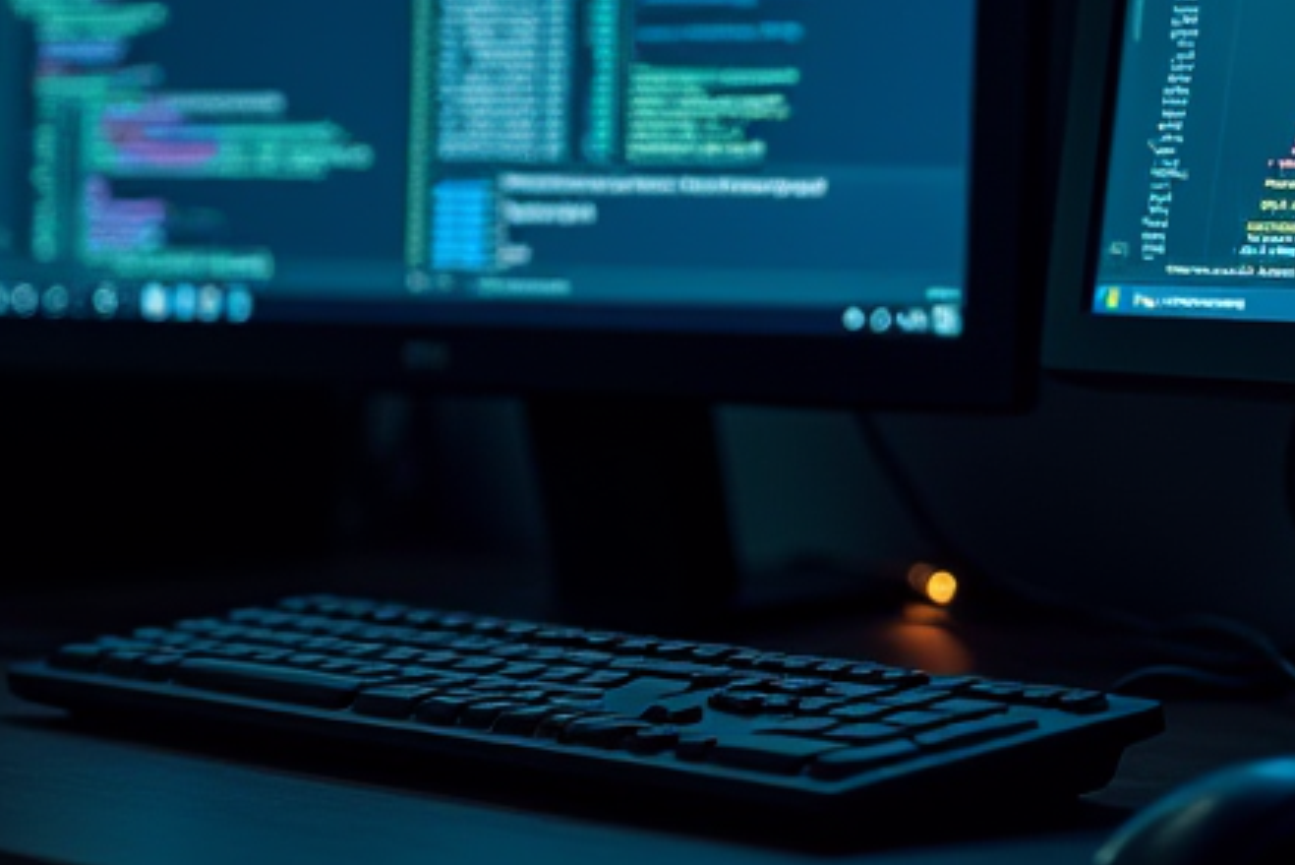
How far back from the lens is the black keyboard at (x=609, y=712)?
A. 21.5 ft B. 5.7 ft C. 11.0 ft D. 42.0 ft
B
